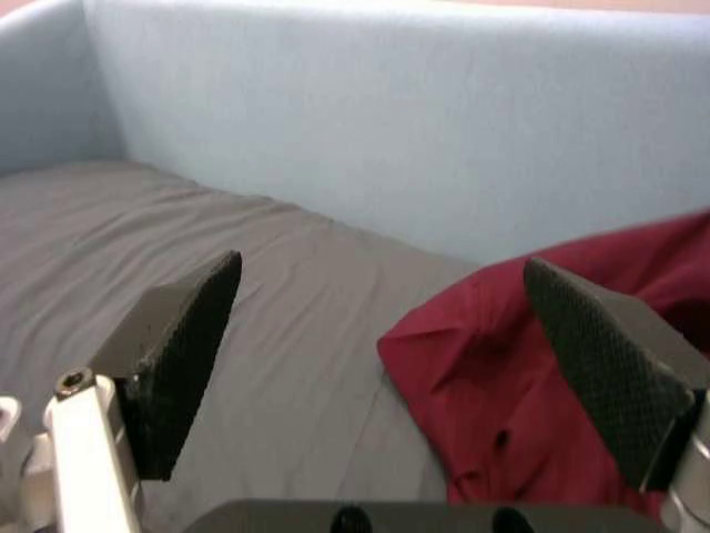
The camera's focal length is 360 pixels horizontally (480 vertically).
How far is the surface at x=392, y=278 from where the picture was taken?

Looks like 597 millimetres.

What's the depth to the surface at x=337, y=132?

Depth: 812 millimetres.

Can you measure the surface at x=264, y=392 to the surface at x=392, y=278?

Looks like 272 millimetres.

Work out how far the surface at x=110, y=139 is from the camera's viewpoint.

It's 1075 millimetres away.

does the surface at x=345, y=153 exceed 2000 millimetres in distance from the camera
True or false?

false

